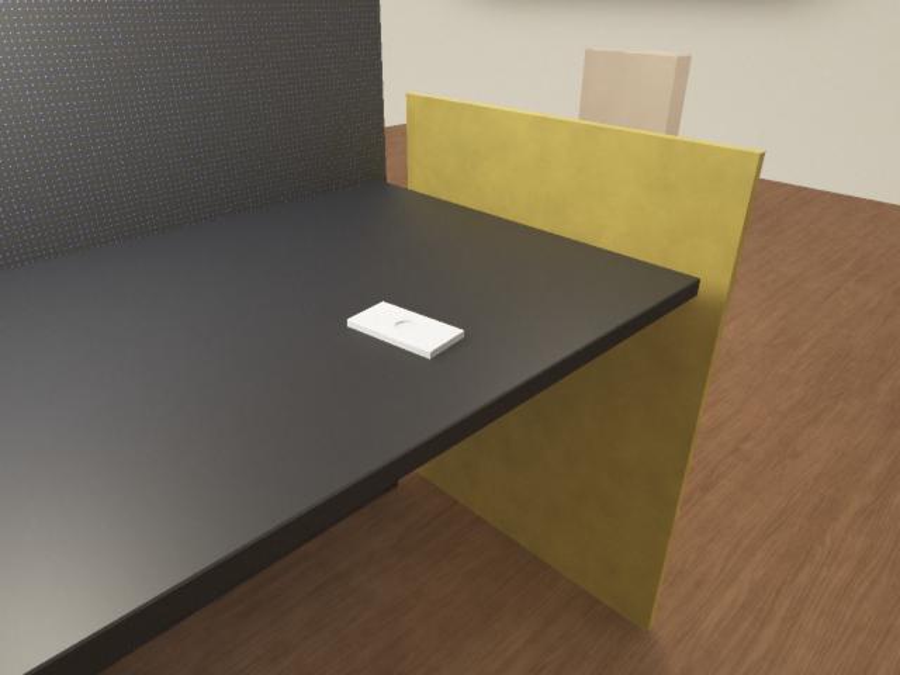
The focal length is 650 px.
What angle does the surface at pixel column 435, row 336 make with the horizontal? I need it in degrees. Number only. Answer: 0
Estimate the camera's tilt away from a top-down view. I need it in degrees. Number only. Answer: 61
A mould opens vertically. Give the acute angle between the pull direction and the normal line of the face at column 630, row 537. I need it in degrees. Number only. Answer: 90
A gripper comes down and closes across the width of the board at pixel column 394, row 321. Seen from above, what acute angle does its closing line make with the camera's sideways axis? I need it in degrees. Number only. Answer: 53
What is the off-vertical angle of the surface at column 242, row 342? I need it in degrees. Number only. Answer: 90
